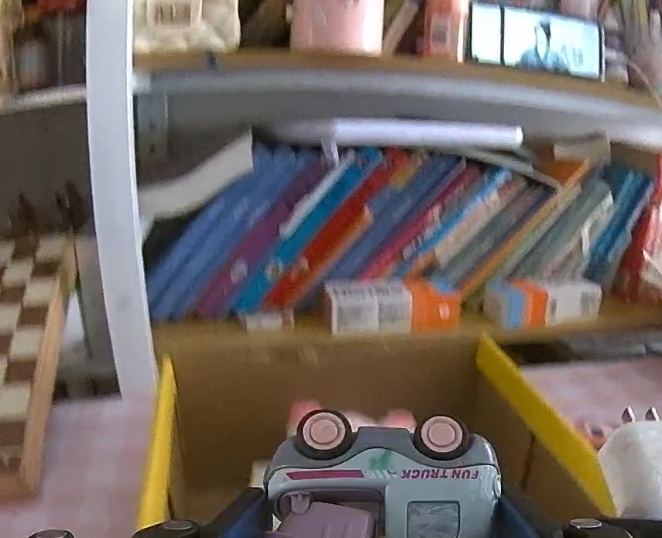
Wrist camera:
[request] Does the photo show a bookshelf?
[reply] yes
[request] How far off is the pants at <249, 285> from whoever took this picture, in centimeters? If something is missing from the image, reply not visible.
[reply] not visible
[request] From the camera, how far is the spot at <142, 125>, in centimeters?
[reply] about 74.4 centimeters
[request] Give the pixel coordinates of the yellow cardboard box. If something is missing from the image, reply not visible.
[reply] <159, 443>
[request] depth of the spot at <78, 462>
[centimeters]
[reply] about 45.0 centimeters
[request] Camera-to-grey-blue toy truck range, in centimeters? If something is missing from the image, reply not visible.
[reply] about 12.1 centimeters
